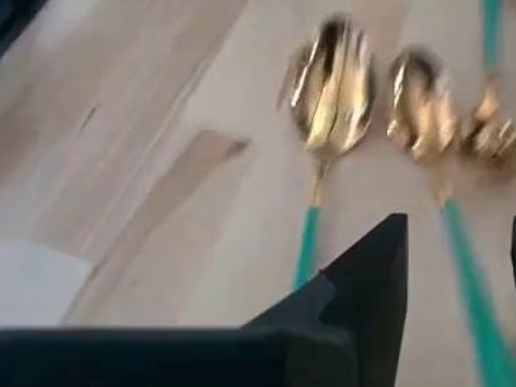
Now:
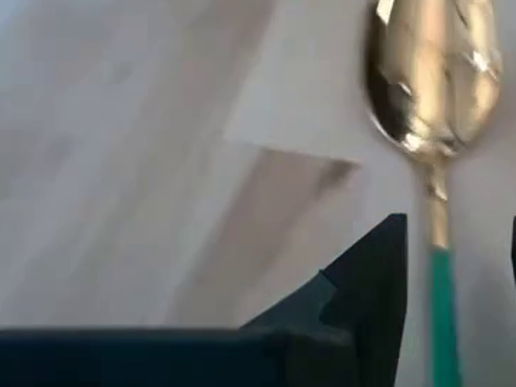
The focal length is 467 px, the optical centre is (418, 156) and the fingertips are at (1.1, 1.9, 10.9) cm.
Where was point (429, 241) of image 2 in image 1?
[310, 212]
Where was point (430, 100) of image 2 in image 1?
[329, 116]
